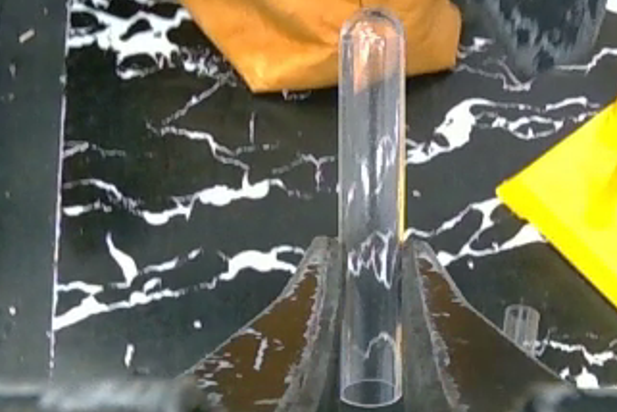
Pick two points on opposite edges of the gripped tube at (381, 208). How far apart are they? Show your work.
True size ~ 1.3 cm
Endpoints: (339, 208), (404, 208)
Size in the image = 404 - 339 = 65 px
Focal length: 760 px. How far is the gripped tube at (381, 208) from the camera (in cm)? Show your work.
Distance from the camera = focal length * true size / size in the image = 760 * 1.3 / 65 = 15.2 cm
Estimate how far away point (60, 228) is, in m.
0.297
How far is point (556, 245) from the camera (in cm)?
32.0
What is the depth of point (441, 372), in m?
0.084
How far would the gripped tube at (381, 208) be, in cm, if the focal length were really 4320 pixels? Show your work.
Distance from the camera = focal length * true size / size in the image = 4320 * 1.3 / 65 = 86.4 cm
